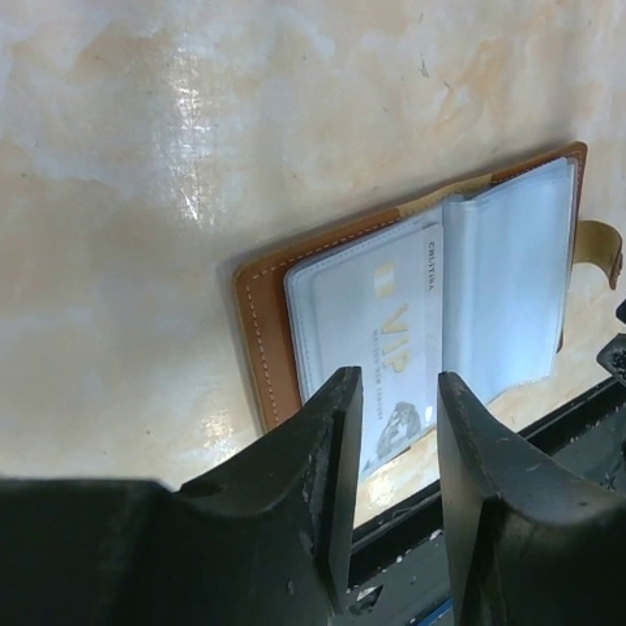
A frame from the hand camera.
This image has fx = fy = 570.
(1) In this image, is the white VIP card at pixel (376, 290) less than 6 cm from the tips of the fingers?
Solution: Yes
